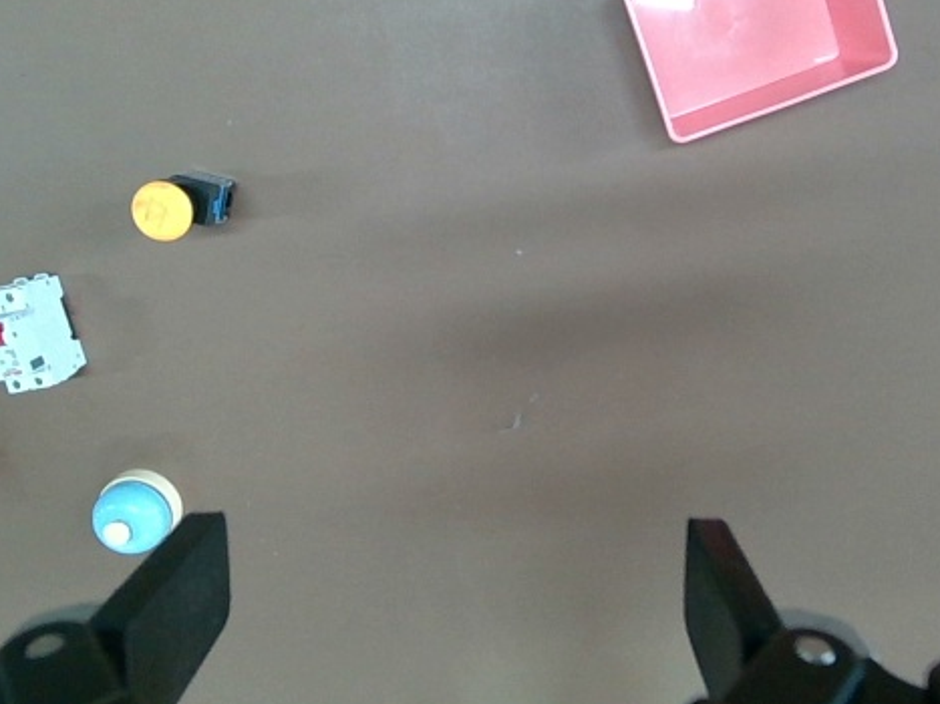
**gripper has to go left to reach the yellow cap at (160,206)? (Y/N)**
Y

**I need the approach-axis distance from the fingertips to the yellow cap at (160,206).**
Approx. 0.340 m

